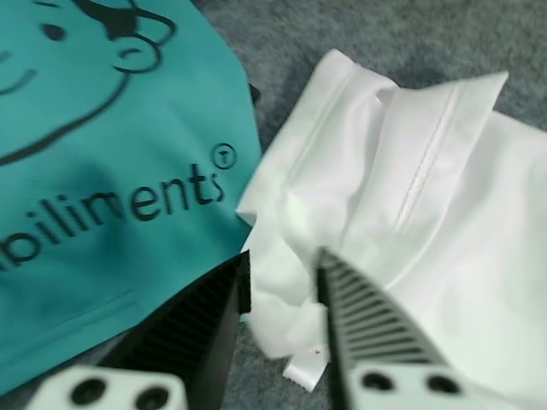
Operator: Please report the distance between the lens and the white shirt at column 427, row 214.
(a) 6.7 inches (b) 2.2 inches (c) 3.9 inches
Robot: a
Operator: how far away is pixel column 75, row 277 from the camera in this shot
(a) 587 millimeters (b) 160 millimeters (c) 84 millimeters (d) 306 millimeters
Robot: b
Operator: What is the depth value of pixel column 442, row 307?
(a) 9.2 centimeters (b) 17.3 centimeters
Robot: b
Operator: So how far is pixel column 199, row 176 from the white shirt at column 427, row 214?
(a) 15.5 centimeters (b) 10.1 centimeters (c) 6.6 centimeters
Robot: b
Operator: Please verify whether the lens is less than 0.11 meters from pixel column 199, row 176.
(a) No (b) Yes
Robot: a
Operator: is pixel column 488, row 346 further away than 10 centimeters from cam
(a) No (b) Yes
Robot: b
